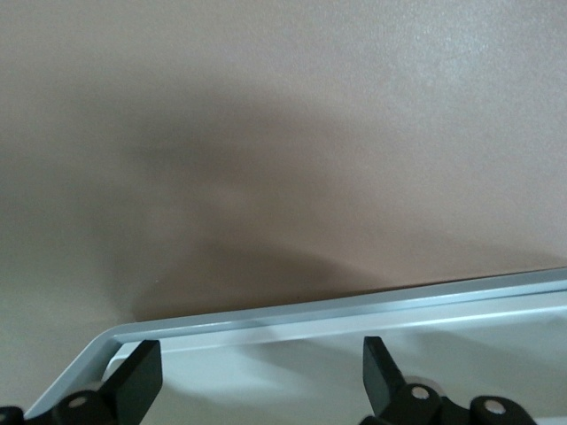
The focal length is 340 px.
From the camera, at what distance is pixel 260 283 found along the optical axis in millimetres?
194

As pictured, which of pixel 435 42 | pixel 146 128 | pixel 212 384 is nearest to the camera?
pixel 435 42

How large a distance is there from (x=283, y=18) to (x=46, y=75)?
0.385 ft

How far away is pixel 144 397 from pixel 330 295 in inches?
4.07

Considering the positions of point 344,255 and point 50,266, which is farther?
point 50,266

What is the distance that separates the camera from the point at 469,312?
0.520 feet

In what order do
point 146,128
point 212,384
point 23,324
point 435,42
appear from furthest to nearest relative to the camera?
point 23,324 > point 212,384 > point 146,128 > point 435,42

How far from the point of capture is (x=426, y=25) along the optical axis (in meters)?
0.14

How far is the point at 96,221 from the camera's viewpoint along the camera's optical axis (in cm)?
19.2

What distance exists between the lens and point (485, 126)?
151 millimetres

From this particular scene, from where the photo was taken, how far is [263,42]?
0.486ft

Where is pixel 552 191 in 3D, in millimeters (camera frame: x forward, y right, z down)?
(158, 124, -11)

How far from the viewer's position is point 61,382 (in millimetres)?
172

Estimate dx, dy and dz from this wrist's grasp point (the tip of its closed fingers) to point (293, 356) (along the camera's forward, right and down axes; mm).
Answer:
(11, 14, 9)

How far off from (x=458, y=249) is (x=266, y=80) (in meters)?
0.13

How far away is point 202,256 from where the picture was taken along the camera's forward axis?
192 millimetres

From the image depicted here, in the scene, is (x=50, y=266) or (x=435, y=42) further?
(x=50, y=266)

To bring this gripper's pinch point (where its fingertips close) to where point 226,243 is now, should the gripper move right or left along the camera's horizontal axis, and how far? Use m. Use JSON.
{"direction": "left", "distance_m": 0.022}

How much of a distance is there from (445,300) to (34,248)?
232 millimetres

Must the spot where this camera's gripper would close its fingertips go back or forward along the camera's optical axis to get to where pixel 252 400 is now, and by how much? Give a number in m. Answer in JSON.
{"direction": "forward", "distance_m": 0.025}

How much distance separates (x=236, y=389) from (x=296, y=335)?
5.1 cm

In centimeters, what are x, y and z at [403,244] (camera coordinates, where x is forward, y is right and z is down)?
(17.6, 6.0, 1.5)

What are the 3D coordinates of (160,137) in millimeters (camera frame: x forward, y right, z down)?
(169, -62, -39)

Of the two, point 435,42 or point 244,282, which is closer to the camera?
point 435,42

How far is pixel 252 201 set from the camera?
17.7 cm

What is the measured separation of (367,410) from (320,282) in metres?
0.07

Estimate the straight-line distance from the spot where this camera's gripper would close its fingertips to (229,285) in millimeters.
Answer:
46
